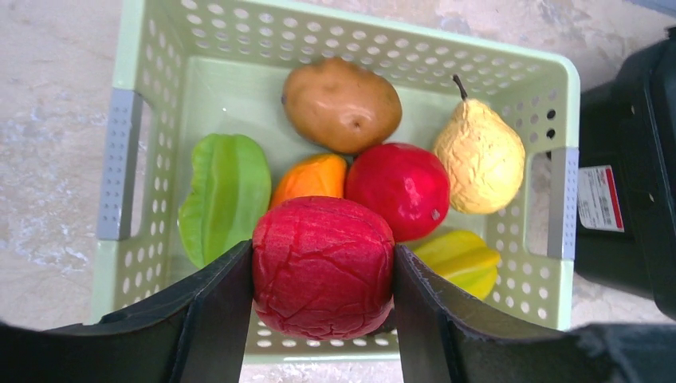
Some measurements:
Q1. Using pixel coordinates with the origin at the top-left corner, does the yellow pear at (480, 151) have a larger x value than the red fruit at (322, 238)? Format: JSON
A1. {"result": "yes"}

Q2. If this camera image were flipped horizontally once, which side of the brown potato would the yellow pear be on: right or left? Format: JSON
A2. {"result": "left"}

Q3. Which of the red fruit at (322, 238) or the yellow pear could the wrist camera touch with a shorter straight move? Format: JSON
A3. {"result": "the red fruit"}

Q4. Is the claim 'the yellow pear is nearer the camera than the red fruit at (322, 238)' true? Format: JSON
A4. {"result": "no"}

